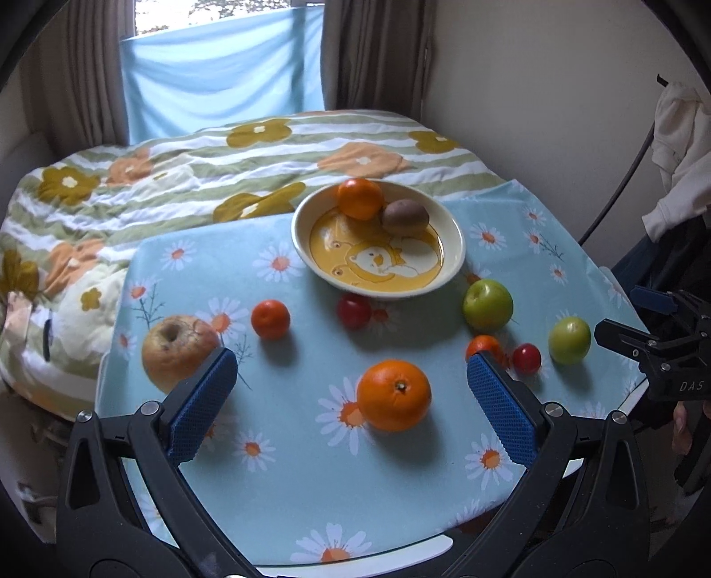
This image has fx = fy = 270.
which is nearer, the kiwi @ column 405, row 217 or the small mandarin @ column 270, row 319 That's the small mandarin.
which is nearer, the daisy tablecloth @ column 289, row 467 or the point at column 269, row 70 That's the daisy tablecloth @ column 289, row 467.
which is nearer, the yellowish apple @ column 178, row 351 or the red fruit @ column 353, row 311 That's the yellowish apple.
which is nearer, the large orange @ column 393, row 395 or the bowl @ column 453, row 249 That's the large orange.
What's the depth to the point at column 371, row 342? It's 25.1 centimetres away.
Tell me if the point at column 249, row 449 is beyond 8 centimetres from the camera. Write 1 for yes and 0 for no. 1
